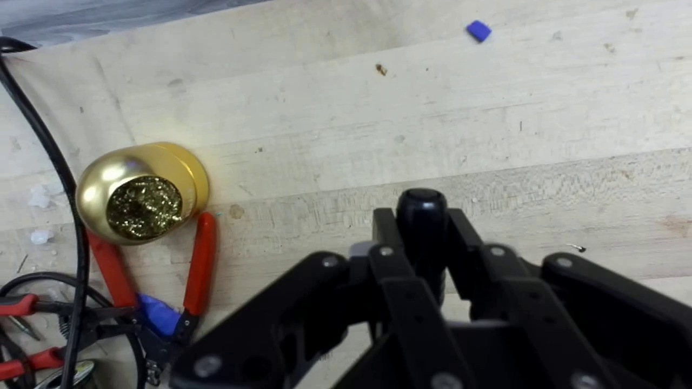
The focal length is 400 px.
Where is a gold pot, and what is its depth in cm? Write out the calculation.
Pixel: (142, 187)
Edges: (120, 149), (163, 234)
Apparent size = √((163 - 120)² + (234 - 149)²) = 95 px
Actual size ≈ 6.2 cm
Distance from the camera = focal length · actual size / apparent size = 400 · 6.2 / 95 = 26.1 cm
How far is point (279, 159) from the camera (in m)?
0.29
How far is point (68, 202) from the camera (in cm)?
32.5
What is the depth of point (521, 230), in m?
0.28
